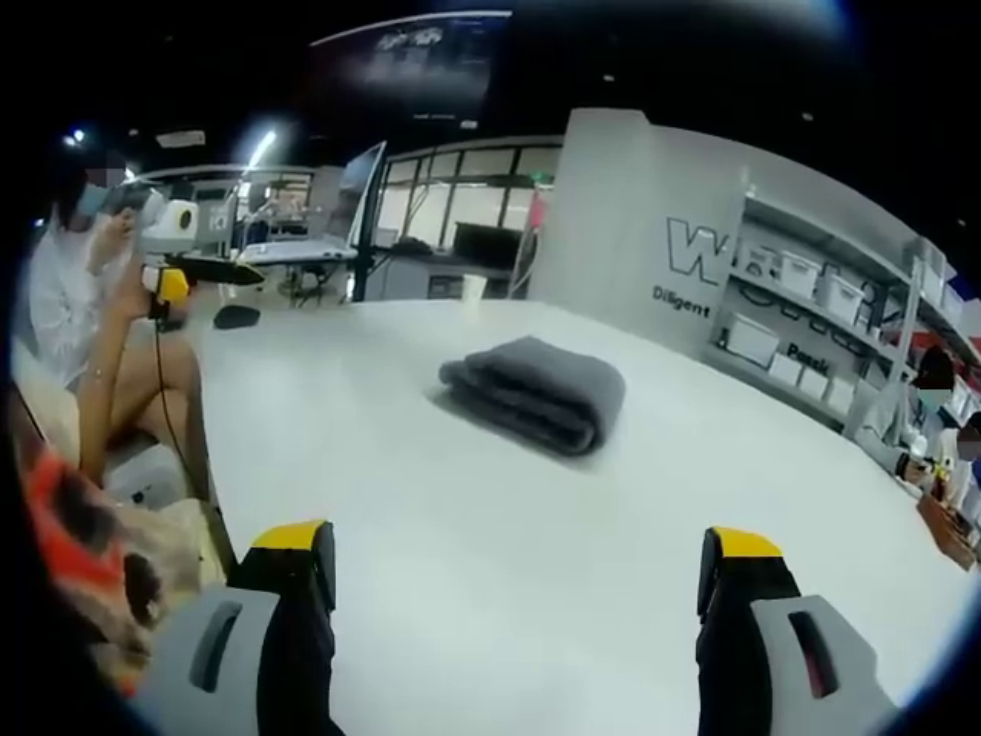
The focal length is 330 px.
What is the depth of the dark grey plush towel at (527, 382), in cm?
33.8
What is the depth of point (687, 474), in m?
0.331
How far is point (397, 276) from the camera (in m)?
2.295
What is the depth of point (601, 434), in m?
0.298
